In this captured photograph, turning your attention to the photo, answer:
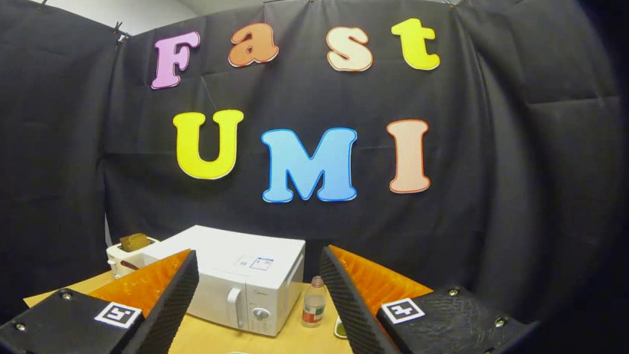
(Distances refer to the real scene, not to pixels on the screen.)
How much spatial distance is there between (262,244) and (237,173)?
1.311 feet

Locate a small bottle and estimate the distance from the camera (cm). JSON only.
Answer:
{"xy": [313, 303], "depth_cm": 56.0}

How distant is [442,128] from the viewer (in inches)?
33.65

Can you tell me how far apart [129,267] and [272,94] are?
35.59 inches

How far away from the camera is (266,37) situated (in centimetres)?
91.2

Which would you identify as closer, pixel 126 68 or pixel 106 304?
pixel 106 304

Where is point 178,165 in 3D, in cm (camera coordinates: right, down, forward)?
(-59.1, -4.5, 96.1)

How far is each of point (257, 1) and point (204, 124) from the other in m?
2.910

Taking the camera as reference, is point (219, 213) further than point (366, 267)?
Yes

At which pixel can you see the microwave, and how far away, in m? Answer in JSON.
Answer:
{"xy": [240, 278], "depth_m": 0.493}

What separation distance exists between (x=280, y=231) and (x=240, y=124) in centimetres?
51.5

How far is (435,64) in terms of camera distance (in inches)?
33.23

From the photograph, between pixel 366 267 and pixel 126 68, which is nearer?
pixel 366 267

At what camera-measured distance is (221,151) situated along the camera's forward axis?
37.28 inches

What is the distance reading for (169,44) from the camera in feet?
3.059

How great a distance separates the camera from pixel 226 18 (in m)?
0.929

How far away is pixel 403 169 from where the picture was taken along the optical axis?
0.885 metres

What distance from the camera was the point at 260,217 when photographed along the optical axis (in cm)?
95.4

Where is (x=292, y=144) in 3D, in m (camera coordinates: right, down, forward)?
(-0.083, -0.140, 0.926)
